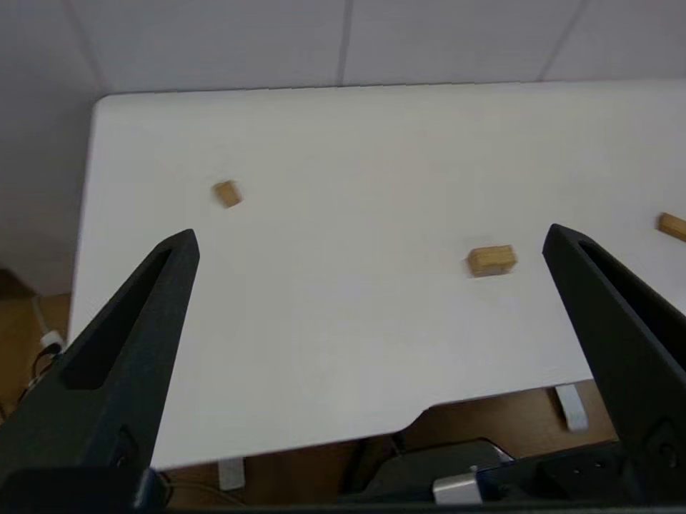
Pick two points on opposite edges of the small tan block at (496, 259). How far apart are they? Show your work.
Actual size ≈ 6.7 cm
Edges: (468, 263), (515, 257)
Size in pixels = √((515 − 468)² + (263 − 257)²) = 47 px
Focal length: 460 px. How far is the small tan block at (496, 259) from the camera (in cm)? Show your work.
Depth = focal length × actual size / size in pixels = 460 × 6.7 / 47 = 65.6 cm
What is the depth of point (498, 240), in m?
0.71
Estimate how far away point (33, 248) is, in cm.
119.4
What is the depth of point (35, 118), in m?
0.80
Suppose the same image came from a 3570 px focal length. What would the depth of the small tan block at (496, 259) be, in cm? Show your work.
Depth = focal length × actual size / size in pixels = 3570 × 6.7 / 47 = 508.9 cm
